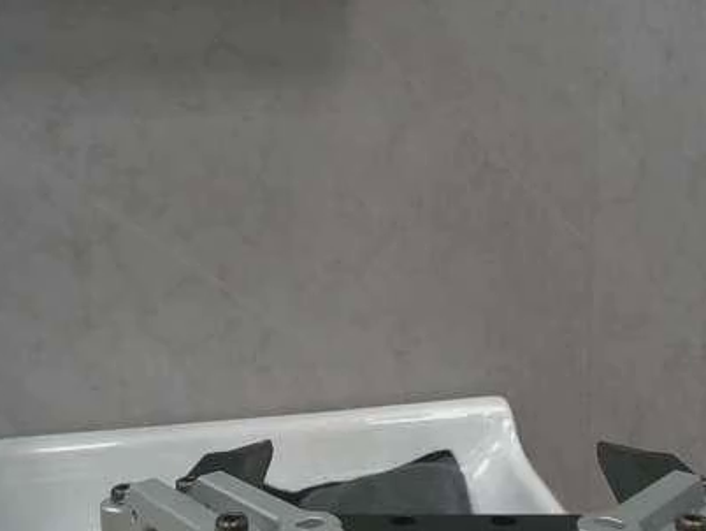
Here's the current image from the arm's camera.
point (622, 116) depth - 51.9 cm
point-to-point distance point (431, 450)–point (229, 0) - 34.6 cm
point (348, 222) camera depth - 50.9 cm
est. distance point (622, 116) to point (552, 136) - 5.9 cm
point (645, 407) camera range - 56.1 cm
